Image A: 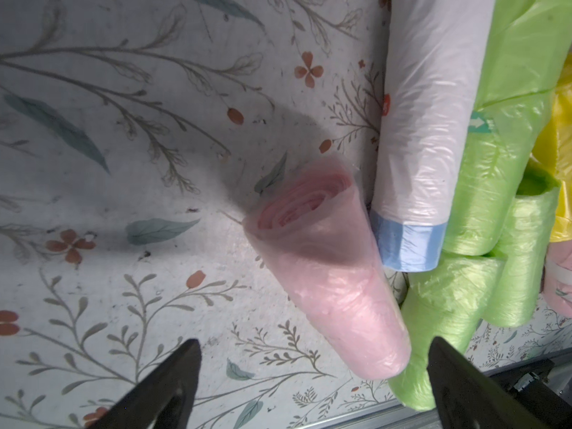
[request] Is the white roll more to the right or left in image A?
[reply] right
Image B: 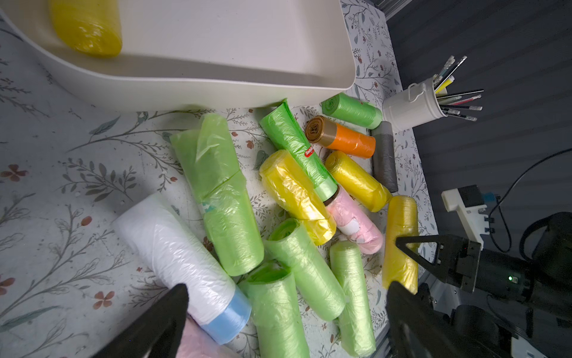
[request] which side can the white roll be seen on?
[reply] left
